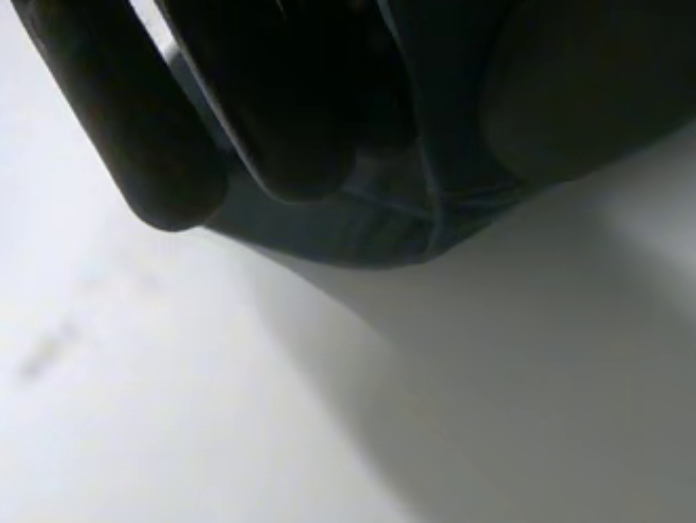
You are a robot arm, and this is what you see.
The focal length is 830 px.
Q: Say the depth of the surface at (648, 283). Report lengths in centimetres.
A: ~18.8 cm
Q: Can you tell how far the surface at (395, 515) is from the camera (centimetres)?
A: ~19.6 cm
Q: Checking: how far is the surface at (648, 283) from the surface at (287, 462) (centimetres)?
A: ~10.2 cm
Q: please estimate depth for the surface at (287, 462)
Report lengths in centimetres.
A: ~21.9 cm
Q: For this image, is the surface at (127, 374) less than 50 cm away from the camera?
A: yes
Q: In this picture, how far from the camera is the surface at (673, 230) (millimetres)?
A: ~191 mm
